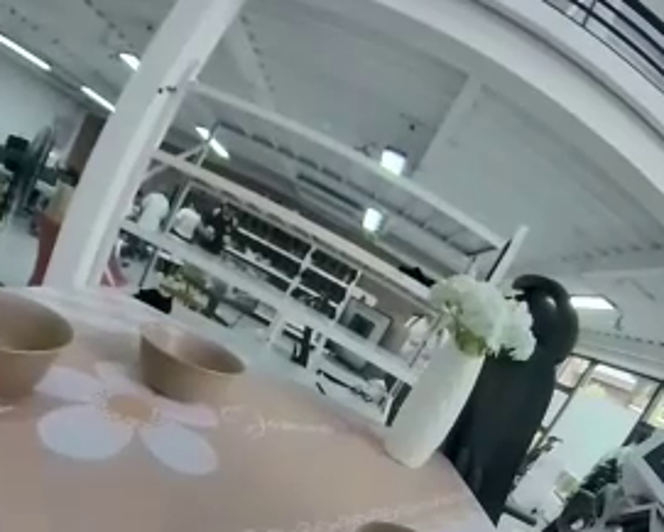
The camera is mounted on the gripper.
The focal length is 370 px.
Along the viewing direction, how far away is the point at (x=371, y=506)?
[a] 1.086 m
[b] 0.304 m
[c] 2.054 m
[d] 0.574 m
b
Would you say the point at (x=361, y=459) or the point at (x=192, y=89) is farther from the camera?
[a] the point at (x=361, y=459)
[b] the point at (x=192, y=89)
b
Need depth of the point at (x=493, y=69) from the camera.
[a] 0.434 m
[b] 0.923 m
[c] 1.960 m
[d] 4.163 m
c
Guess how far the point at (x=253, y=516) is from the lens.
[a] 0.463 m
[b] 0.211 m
b
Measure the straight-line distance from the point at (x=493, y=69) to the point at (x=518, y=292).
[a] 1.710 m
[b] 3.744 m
a
